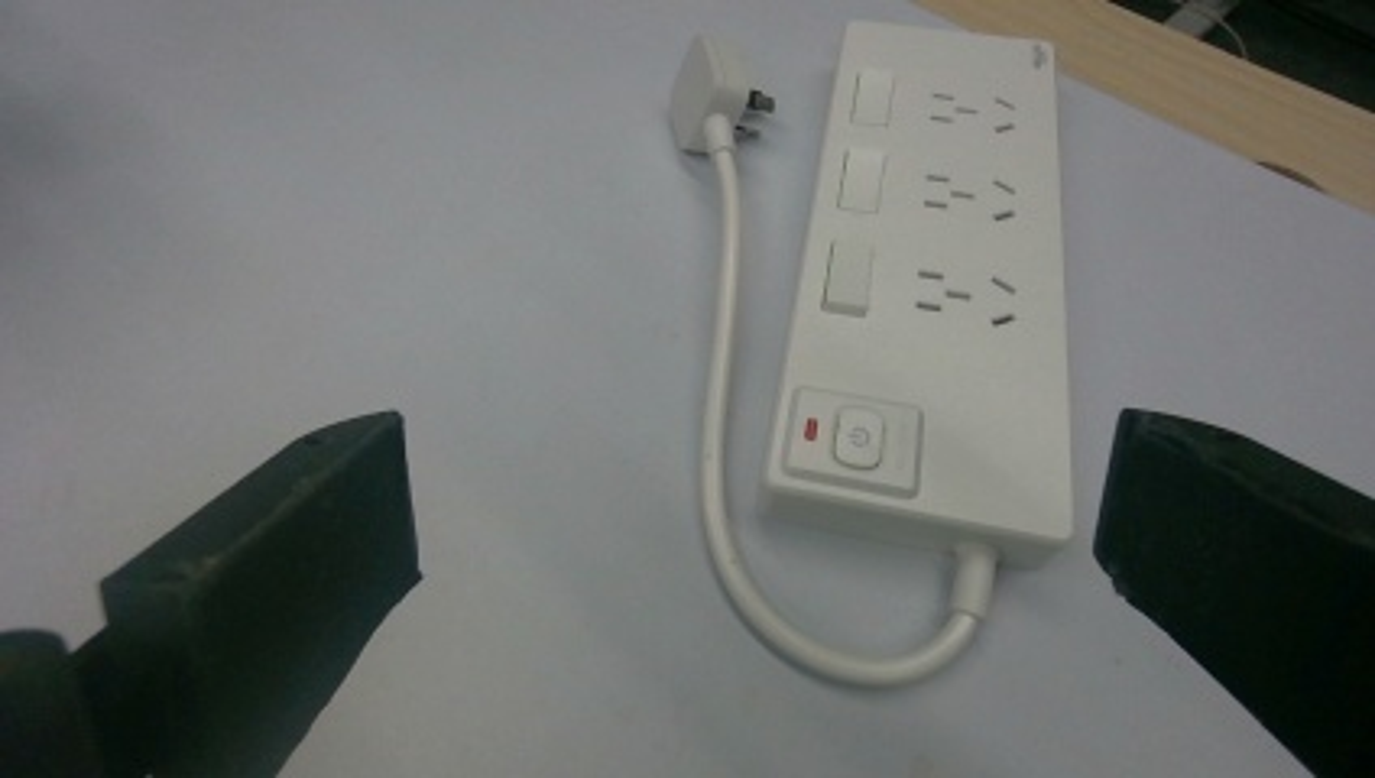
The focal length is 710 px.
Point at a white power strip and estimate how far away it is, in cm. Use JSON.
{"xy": [919, 452], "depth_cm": 20.1}
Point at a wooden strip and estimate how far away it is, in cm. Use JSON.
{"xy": [1305, 134], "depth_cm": 31.9}
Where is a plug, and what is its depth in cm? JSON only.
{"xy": [715, 89], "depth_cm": 26.5}
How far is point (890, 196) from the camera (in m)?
0.248
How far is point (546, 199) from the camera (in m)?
0.285
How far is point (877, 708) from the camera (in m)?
0.192
